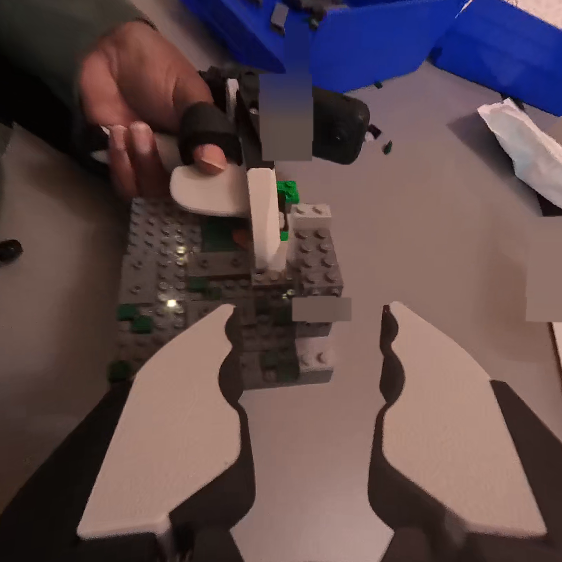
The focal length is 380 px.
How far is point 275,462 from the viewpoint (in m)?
0.232

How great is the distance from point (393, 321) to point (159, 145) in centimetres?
19.8

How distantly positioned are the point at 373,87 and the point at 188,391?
1.708ft

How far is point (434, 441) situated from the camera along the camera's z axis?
0.229 feet

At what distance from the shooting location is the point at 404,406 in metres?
0.079

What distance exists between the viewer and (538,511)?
55 mm

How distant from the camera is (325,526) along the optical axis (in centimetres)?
21.7

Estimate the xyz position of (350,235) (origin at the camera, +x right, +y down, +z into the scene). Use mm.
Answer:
(67, -38, 359)

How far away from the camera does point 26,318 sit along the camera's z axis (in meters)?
0.242

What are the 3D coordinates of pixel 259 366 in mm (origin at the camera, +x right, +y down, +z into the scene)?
(-9, 40, 168)

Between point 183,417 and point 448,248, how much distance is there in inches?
14.86

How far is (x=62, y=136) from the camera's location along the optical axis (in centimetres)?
30.9

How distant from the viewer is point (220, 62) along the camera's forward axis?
43.7 cm

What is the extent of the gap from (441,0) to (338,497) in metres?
0.510

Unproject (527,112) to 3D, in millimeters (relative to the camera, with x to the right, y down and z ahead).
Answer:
(405, -266, 627)

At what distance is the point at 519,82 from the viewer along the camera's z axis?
1.997ft
